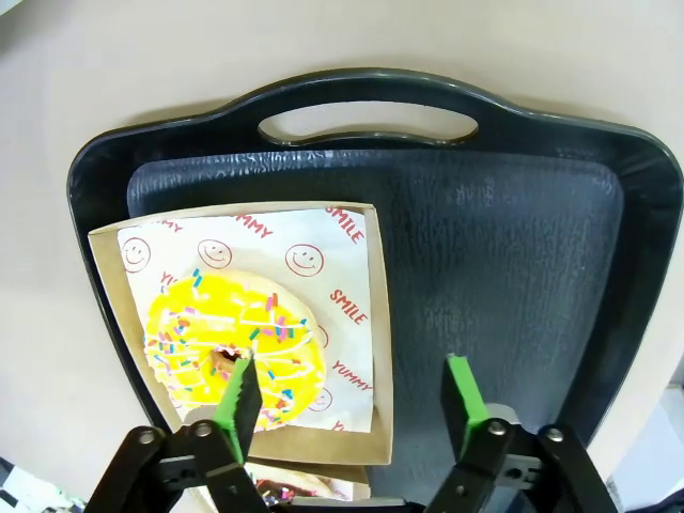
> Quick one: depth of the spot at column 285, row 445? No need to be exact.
21 cm.
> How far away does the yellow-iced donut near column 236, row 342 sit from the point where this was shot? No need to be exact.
16 cm.
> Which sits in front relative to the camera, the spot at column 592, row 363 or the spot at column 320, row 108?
The spot at column 320, row 108.
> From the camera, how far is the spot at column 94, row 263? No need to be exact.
17 cm.
